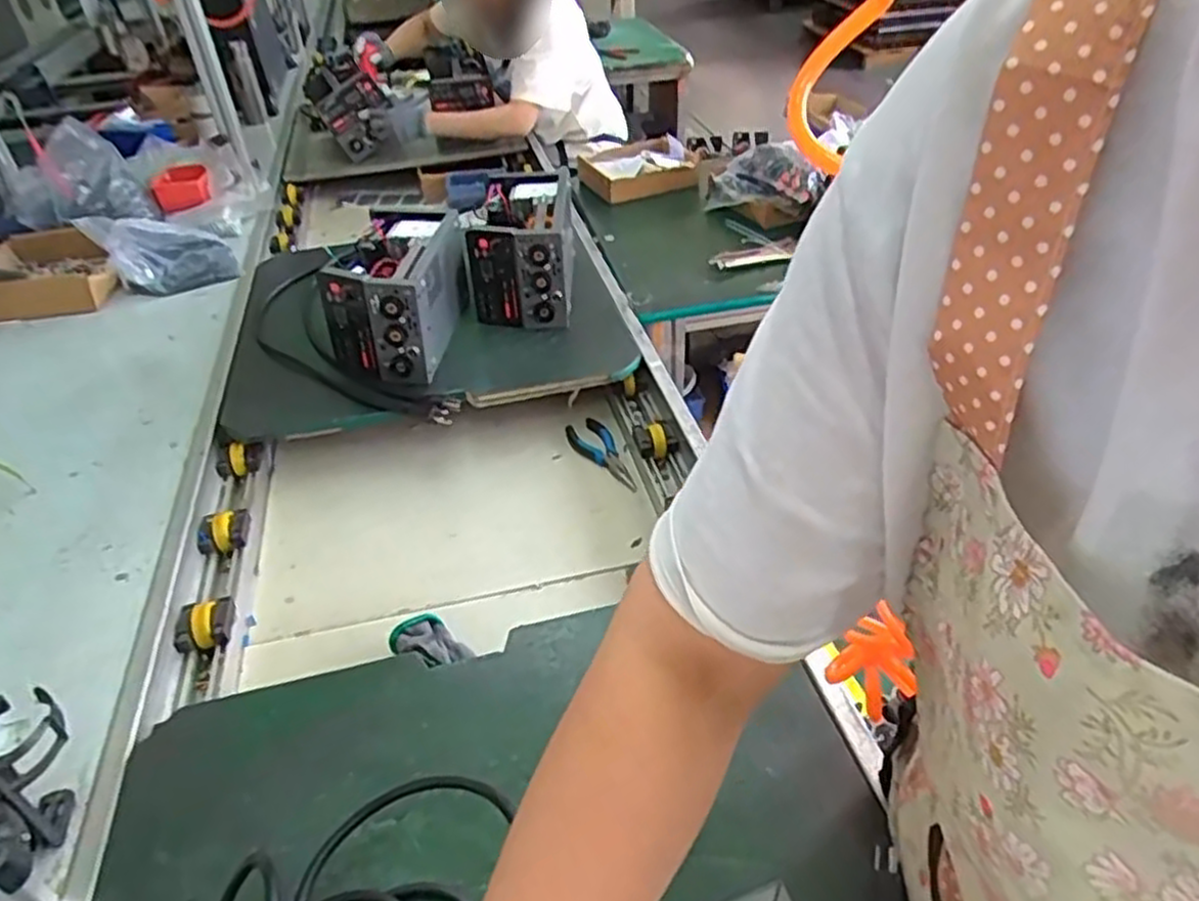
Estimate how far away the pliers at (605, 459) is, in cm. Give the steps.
Edges: (565, 432), (633, 481)
Physical size parallel to the image plane ~ 11.7 cm
Apparent size = sqrt((633 - 565)**2 + (481 - 432)**2) = 84 px
Focal length ~ 770 px
Depth = focal length * physical size / apparent size = 770 * 11.7 / 84 = 107.2 cm
